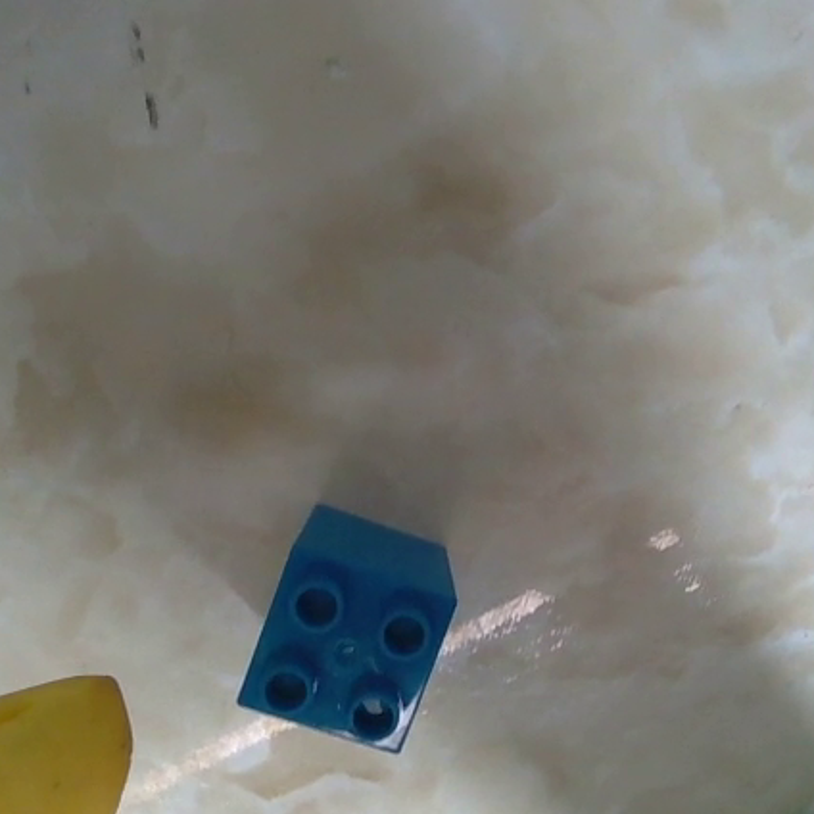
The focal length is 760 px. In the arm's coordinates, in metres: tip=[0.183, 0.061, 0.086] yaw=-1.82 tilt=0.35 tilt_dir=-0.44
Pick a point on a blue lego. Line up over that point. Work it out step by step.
Blue lego: at (365, 599)
Going straight down, the gripper lands at: (458, 592)
Gap right in the picture ≈ -0.016 m
Gap up in the picture ≈ 0.000 m
Picture right, in the arm's axes = (cos(yaw), sin(yaw)) = (cos(-1.82), sin(-1.82)) = (-0.247, -0.969)
Picture up, in the arm's axes = (-sin(yaw), cos(yaw)) = (0.969, -0.247)
Move = gap right × picture right + gap up × picture up = -0.016 × (-0.247, -0.969) + 0.000 × (0.969, -0.247) = (0.004, 0.016) m
New position = tip + move = (0.183, 0.061) + (0.004, 0.016) = (0.187, 0.077) m
Distance to move = √(0.004² + 0.016²) = 0.016 m
Lined up already (within 0.02 m)? 0.016 < 0.02, so yes
